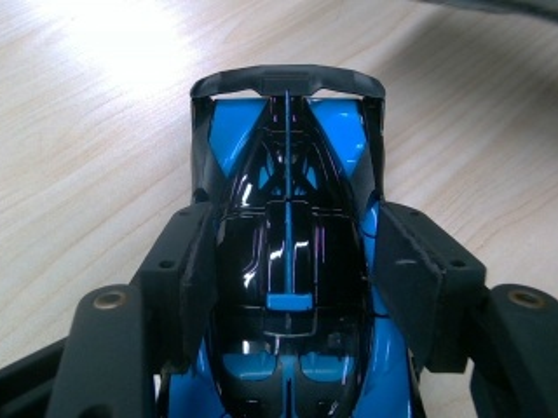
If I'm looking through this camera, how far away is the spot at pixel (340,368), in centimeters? 8.3 cm
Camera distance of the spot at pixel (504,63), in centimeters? 18.9 cm
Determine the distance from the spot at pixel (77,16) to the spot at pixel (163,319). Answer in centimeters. 21.0 cm
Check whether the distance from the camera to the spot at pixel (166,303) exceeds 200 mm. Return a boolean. false
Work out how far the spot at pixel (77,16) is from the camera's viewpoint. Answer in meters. 0.207 m
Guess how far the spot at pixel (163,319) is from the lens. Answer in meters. 0.068 m
